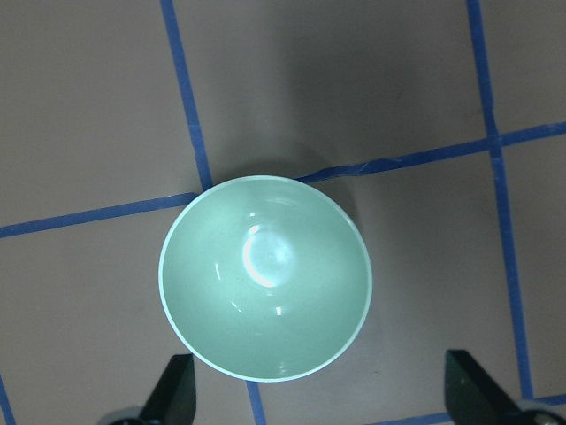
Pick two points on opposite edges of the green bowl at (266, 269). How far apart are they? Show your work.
True size ≈ 14.3 cm
Edge pixels: (265, 176), (265, 381)
Apparent size = 381 - 176 = 205 px
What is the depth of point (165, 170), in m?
0.328
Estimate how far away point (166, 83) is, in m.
0.319
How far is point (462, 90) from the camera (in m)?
0.313
